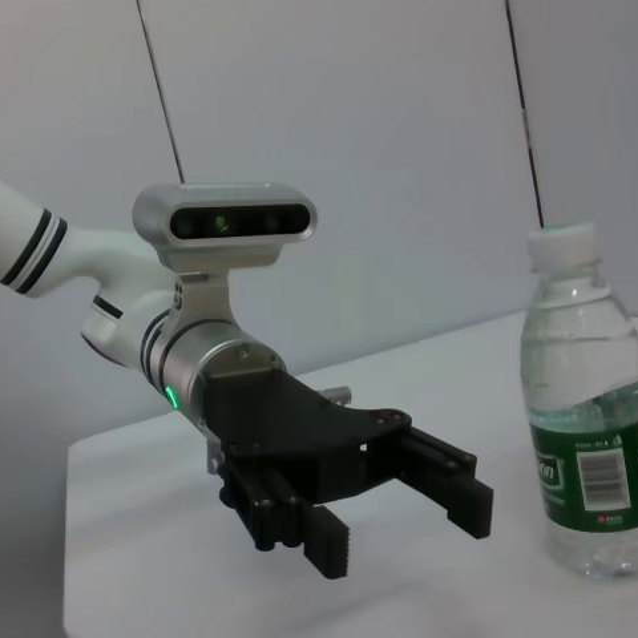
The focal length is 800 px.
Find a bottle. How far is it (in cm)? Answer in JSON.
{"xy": [585, 366], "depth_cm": 38.6}
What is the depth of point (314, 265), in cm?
90.9
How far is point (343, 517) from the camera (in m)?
0.540
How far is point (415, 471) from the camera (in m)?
0.358
